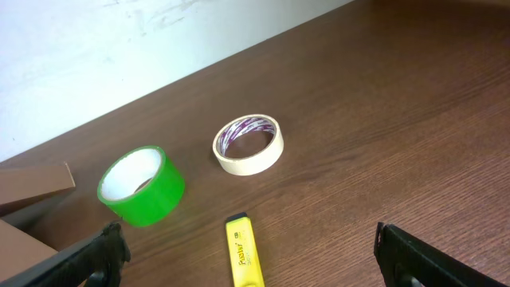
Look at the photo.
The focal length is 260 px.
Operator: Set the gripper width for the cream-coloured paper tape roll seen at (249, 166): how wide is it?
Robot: Around 85 mm.
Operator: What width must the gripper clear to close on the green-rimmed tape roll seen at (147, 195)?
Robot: Around 81 mm.
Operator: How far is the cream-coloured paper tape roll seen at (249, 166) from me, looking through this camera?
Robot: Around 311 mm.
